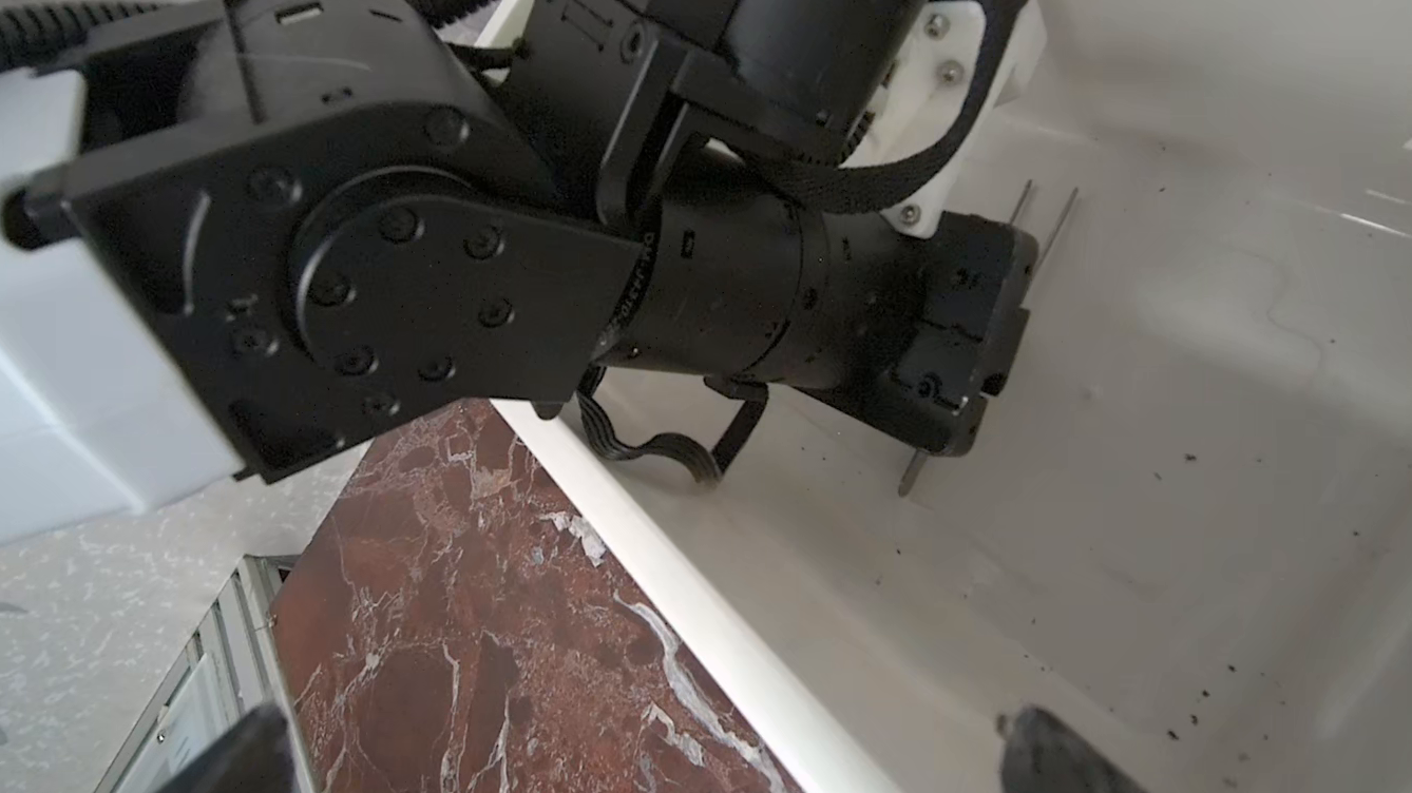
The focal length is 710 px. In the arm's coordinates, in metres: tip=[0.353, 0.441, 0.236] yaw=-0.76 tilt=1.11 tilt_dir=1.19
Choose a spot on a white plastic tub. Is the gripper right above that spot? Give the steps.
White plastic tub: at (1300, 530)
Spot straight below the gripper: (796, 745)
Error right in the image ≈ 0.100 m
Error up in the image ≈ 0.055 m
Image right, in the arm's axes = (cos(yaw), sin(yaw)) = (cos(-0.76), sin(-0.76)) = (0.725, -0.689)
Image up, in the arm's axes = (-sin(yaw), cos(yaw)) = (0.689, 0.725)
Move = error right × image right + error up × image up = 0.100 × (0.725, -0.689) + 0.055 × (0.689, 0.725) = (0.110, -0.029) m
Target = tip + move = (0.353, 0.441) + (0.110, -0.029) = (0.463, 0.412) m
Length of the move = √(0.110² + (-0.029)²) = 0.114 m
Lined up (within 0.02 m)? 0.114 ≥ 0.02, so no
